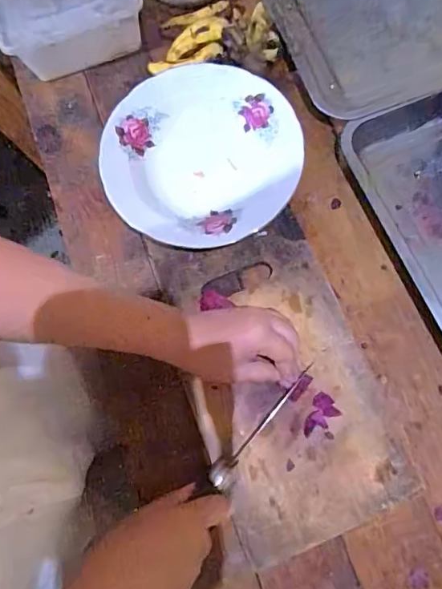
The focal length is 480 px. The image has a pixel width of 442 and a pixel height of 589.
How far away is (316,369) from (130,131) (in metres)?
0.332

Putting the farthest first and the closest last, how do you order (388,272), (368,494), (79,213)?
(79,213), (388,272), (368,494)

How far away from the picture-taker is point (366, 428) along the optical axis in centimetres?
47.3

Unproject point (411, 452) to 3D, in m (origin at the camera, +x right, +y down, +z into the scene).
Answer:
(0.185, 0.151, 0.475)

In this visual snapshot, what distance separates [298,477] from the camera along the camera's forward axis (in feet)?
1.552

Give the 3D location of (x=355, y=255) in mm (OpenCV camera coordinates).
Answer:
(149, -45, 528)

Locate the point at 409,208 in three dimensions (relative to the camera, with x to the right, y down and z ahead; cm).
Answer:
(21.0, -9.7, 52.4)

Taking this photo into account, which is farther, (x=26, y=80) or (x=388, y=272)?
(x=26, y=80)

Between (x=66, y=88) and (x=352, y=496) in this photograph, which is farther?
(x=66, y=88)

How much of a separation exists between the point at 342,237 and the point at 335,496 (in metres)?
0.262

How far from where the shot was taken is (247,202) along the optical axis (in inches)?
20.67

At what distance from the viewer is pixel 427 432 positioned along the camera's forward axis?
48.2cm

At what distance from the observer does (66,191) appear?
22.66 inches

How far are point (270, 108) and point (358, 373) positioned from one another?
1.002 feet

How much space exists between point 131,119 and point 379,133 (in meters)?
0.283

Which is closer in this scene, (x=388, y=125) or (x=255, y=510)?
(x=255, y=510)

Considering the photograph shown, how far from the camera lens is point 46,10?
0.528 m

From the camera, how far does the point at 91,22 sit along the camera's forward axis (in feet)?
1.728

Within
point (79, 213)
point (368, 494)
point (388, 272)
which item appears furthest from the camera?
point (79, 213)

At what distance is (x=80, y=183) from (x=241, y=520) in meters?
0.403

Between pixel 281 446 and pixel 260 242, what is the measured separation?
0.691 feet

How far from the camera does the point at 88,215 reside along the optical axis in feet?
1.863

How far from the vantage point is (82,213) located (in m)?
0.572
